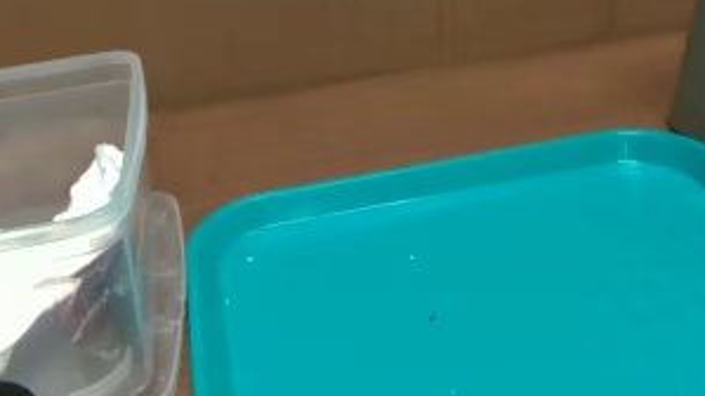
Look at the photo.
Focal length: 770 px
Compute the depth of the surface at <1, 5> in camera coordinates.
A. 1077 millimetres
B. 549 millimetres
B
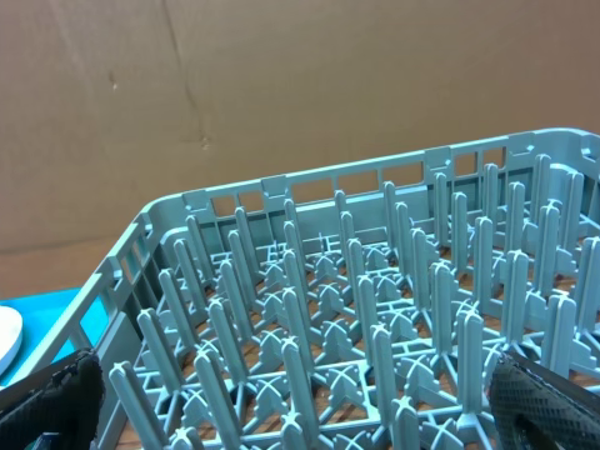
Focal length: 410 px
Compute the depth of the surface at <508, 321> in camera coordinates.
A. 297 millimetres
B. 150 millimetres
A
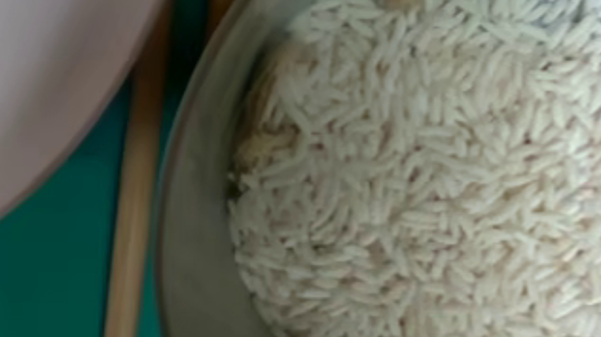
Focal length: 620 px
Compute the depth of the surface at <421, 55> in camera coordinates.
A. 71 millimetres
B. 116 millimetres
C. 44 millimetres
B
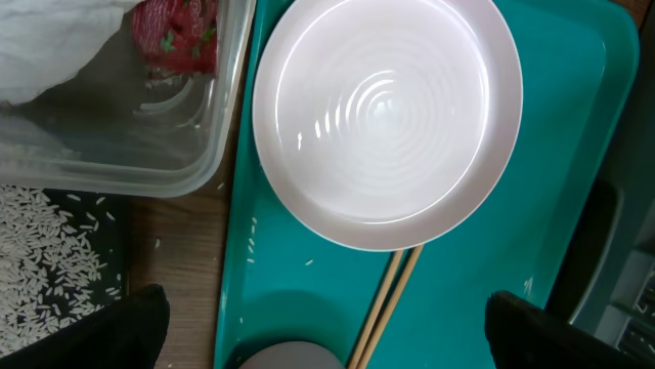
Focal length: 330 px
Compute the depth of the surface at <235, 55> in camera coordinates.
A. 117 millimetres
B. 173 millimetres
A
